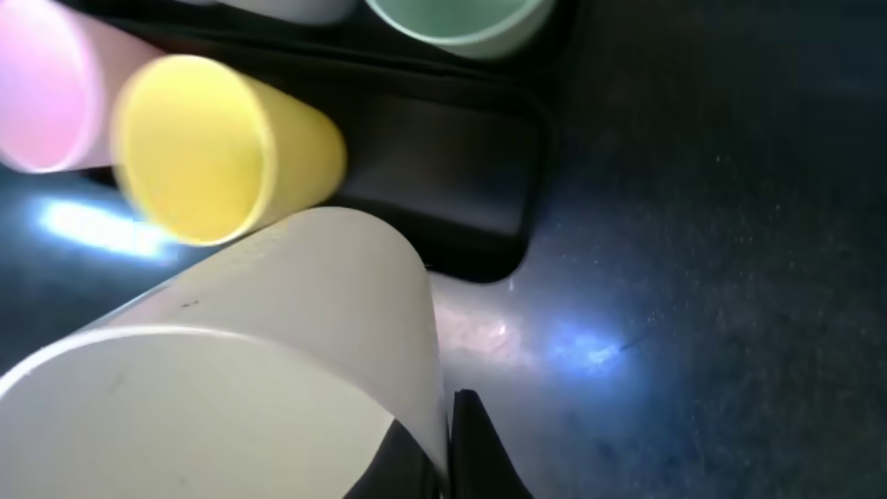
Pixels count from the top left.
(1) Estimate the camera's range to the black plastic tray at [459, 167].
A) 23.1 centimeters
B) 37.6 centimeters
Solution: A
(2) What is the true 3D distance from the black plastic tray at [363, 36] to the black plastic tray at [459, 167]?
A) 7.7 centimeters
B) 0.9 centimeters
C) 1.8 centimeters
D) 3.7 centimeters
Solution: A
